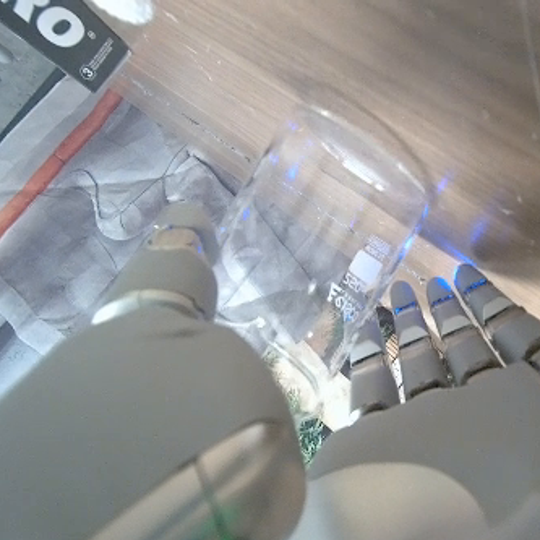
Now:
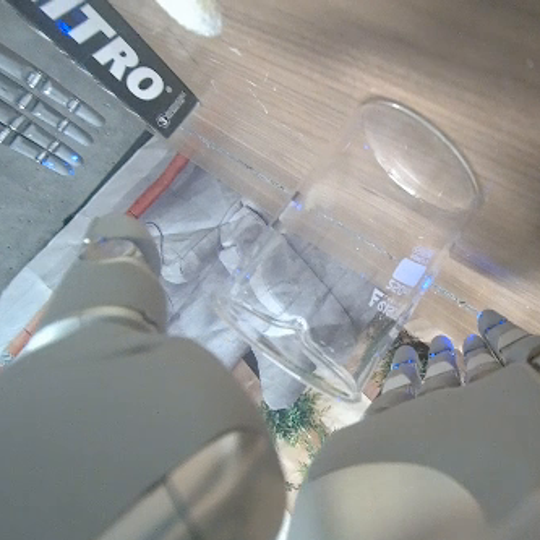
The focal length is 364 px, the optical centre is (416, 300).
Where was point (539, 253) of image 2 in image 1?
[494, 260]
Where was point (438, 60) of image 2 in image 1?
[395, 87]
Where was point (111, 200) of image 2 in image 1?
[29, 141]
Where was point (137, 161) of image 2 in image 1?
[57, 94]
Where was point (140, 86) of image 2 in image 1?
[55, 30]
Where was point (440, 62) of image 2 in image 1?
[396, 89]
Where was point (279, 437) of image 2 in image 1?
hidden
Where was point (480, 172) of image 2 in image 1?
[438, 186]
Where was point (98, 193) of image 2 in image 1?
[12, 131]
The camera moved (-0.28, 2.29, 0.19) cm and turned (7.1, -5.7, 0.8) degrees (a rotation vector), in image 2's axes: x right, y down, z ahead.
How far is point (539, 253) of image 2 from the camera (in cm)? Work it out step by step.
Same point in image 1: (494, 260)
Lens distortion: small
Corrected for the turn = (494, 260) rotated by (-7.1, 5.7, -0.8) degrees = (532, 303)
Disparity in y = 303 - 253 = 50 px
Pixels from centre = 303 - 300 = 3 px
Depth = (focal length × move down - pixels from centre × move ahead) / disparity = (364 × 2.29 - 3 × 0.19) / 50 = (833.56 - 0.57) / 50 = 832.99 / 50 = 16.7 cm
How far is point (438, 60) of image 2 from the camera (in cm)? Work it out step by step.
Same point in image 1: (395, 87)
Lens distortion: small, but non-square pixels can throw off triangulation
Depth ≈ 10.8 cm
